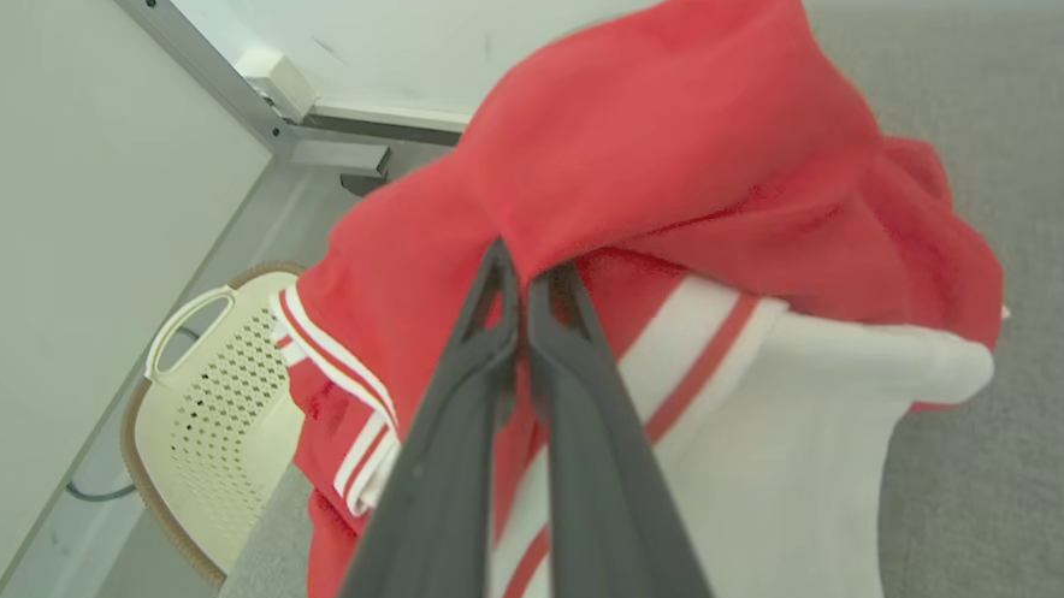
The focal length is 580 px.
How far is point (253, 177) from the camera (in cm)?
82.8
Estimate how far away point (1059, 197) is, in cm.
19.8
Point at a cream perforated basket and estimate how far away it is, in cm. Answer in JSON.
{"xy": [220, 418], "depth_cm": 66.5}
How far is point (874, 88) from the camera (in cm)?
25.4
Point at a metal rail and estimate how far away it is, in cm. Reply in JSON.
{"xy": [191, 51], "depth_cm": 69.5}
